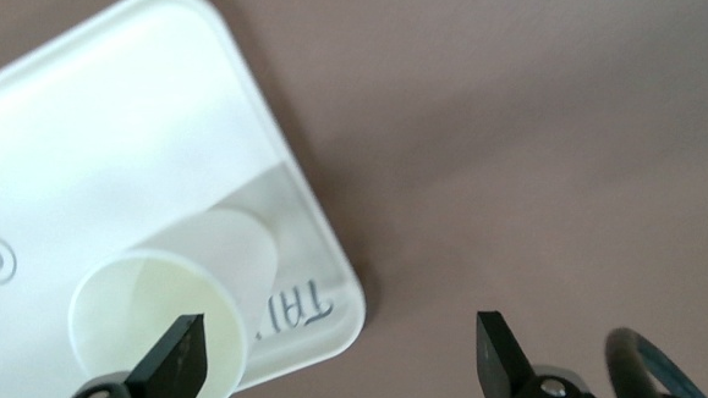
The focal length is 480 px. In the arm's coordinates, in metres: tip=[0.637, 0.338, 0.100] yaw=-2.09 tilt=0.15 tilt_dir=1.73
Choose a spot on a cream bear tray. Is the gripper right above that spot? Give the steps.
Cream bear tray: at (126, 125)
Where the gripper would land: (371, 221)
Gap right in the picture: about -0.132 m
Gap up in the picture: about 0.054 m
Picture right, in the arm's axes = (cos(yaw), sin(yaw)) = (cos(-2.09), sin(-2.09)) = (-0.496, -0.868)
Picture up, in the arm's axes = (-sin(yaw), cos(yaw)) = (0.868, -0.496)
Move = gap right * picture right + gap up * picture up = -0.132 * (-0.496, -0.868) + 0.054 * (0.868, -0.496) = (0.112, 0.088) m
Goal = tip + move = (0.637, 0.338) + (0.112, 0.088) = (0.749, 0.426) m
Distance to move = sqrt(0.112^2 + 0.088^2) = 0.142 m
Lined up (within 0.02 m)? 0.142 >= 0.02, so no
